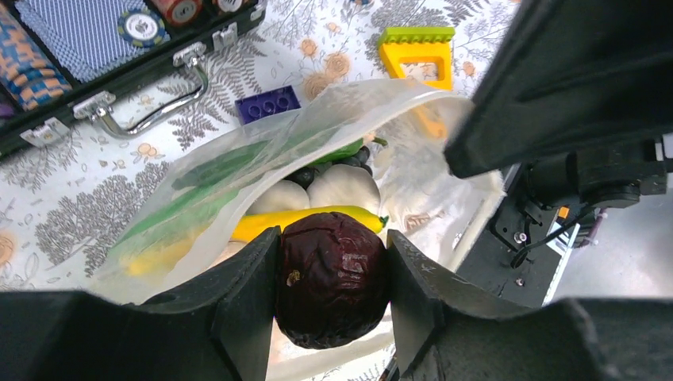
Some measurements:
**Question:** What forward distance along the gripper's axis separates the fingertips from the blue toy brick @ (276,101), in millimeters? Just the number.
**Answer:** 227

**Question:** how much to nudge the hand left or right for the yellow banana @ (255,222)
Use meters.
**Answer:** left 0.057

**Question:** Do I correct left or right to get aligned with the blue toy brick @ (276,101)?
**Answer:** left

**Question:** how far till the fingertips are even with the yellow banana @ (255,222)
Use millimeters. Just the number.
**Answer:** 61

